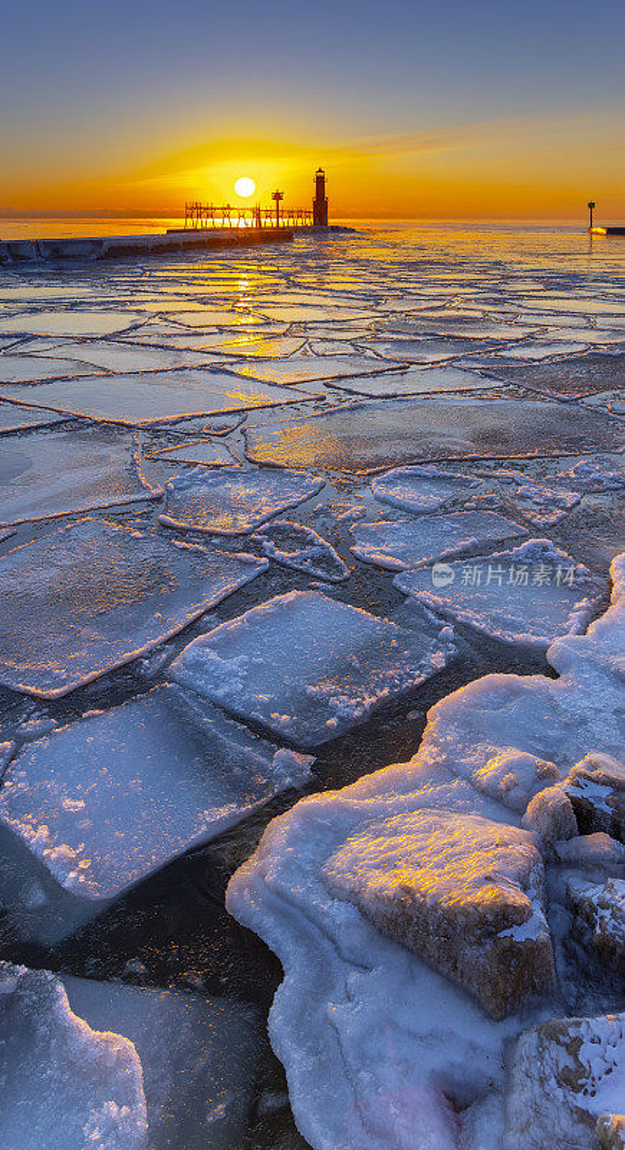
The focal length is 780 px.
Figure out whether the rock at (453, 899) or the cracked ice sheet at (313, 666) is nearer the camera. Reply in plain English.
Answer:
Looks like the rock.
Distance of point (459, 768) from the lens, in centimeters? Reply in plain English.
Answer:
323 cm.
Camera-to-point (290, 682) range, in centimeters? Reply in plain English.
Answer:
About 383 cm.
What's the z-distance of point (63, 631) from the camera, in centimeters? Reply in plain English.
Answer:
That's 422 cm.
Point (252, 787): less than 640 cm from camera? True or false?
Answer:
True.
